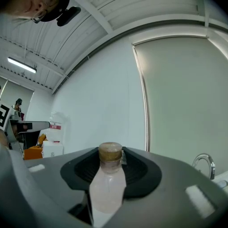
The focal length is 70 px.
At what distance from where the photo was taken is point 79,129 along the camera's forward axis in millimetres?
712

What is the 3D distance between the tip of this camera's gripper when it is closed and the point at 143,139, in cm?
33.3

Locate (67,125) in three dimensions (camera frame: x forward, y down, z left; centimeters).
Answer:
(90.7, 18.4, 71.0)

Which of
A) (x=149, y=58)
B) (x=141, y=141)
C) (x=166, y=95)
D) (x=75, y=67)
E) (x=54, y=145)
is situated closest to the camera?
(x=141, y=141)

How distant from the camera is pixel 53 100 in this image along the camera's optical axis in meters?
2.654

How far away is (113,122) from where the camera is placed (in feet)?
1.648

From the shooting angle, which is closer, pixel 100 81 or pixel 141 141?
pixel 141 141

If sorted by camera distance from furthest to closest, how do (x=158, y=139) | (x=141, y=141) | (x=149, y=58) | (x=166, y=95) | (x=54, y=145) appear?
(x=54, y=145), (x=149, y=58), (x=166, y=95), (x=158, y=139), (x=141, y=141)

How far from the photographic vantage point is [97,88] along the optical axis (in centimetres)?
73.1

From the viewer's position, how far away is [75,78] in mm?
1361

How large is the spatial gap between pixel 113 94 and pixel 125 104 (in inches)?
6.38

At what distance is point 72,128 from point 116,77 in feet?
2.706

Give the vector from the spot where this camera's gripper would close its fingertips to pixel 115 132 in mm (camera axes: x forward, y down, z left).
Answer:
(362, 78, -26)

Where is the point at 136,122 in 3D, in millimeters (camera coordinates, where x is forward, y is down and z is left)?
(414, 55, -142)

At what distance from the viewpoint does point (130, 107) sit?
1.513 feet

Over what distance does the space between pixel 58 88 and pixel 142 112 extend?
3.690 meters

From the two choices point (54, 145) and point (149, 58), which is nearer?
point (149, 58)

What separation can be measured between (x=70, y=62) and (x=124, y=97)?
7.147ft

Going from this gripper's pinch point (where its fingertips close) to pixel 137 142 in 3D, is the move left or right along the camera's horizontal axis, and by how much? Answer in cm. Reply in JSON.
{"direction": "right", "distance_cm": 15.2}

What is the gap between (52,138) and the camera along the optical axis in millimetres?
753

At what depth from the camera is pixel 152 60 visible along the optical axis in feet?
2.036

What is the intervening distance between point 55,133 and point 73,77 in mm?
1511

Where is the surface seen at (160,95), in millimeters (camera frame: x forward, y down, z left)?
(512, -164, -405)

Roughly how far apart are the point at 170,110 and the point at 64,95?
2.047 meters

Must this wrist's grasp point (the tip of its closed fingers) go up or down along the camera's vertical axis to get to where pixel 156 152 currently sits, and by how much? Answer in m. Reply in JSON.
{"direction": "down", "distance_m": 0.235}

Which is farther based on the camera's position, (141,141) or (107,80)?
(107,80)

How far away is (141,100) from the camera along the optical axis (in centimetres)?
43.1
